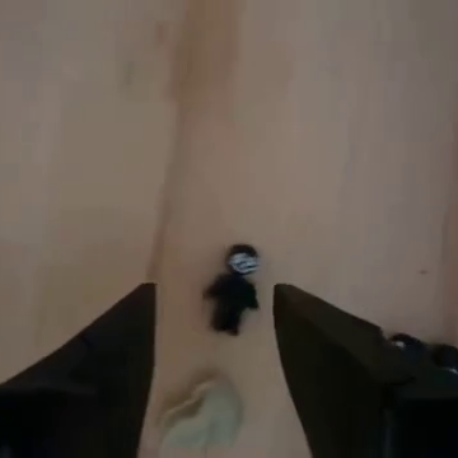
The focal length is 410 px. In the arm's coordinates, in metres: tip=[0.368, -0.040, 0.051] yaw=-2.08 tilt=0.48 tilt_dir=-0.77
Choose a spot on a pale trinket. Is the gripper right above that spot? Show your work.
Pale trinket: pixel (204, 414)
Spot straight below the gripper: (196, 295)
Error right in the picture ≈ 0.004 m
Error up in the picture ≈ -0.046 m
Picture right, in the arm's axes = (cos(yaw), sin(yaw)) = (cos(-2.08), sin(-2.08)) = (-0.487, -0.873)
Picture up, in the arm's axes = (-sin(yaw), cos(yaw)) = (0.873, -0.487)
Move = error right × picture right + error up × picture up = 0.004 × (-0.487, -0.873) + (-0.046) × (0.873, -0.487) = (-0.042, 0.019) m
Target = tip + move = (0.368, -0.040) + (-0.042, 0.019) = (0.326, -0.021) m
Length of the move = √((-0.042)² + 0.019²) = 0.046 m
Lined up (within 0.02 m)? 0.046 ≥ 0.02, so no
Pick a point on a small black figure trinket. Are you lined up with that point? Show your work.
Small black figure trinket: pixel (232, 291)
Spot straight below the gripper: (196, 295)
Error right in the picture ≈ 0.013 m
Error up in the picture ≈ 0.001 m
Picture right, in the arm's axes = (cos(yaw), sin(yaw)) = (cos(-2.08), sin(-2.08)) = (-0.487, -0.873)
Picture up, in the arm's axes = (-sin(yaw), cos(yaw)) = (0.873, -0.487)
Move = error right × picture right + error up × picture up = 0.013 × (-0.487, -0.873) + 0.001 × (0.873, -0.487) = (-0.005, -0.012) m
Target = tip + move = (0.368, -0.040) + (-0.005, -0.012) = (0.363, -0.052) m
Length of the move = √((-0.005)² + (-0.012)²) = 0.013 m
Lined up (within 0.02 m)? 0.013 < 0.02, so yes
